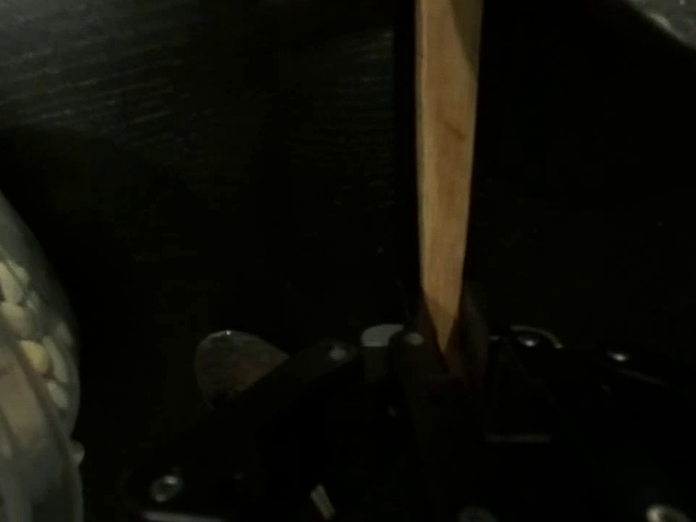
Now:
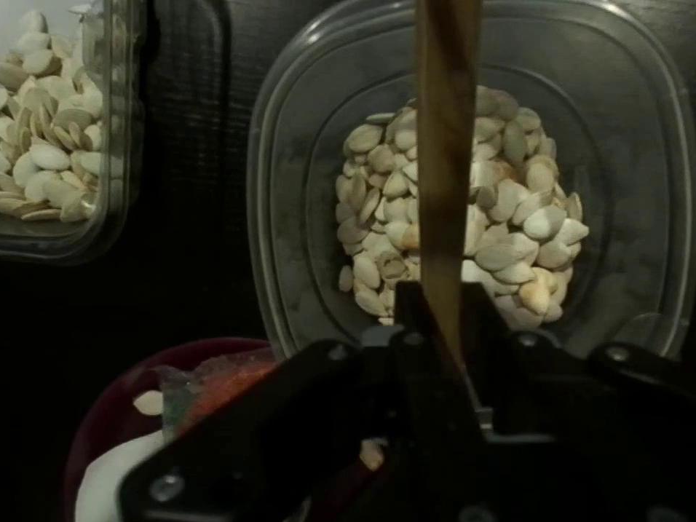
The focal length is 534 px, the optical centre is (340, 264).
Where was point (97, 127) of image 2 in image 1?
out of view
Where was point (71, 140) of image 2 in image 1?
out of view
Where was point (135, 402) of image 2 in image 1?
out of view
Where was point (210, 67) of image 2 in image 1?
out of view
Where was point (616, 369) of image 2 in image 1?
on the gripper
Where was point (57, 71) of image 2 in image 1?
out of view
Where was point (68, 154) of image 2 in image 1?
out of view
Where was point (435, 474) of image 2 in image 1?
on the gripper
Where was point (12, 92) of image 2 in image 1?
out of view
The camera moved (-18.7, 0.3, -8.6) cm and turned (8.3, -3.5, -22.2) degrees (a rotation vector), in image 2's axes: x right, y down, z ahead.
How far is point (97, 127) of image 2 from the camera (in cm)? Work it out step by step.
Match in image 1: out of view, so can't triangulate
Depth by eye ≈ 25.2 cm
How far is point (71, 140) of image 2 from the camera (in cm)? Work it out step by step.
Match in image 1: out of view, so can't triangulate
Depth by eye ≈ 25.2 cm
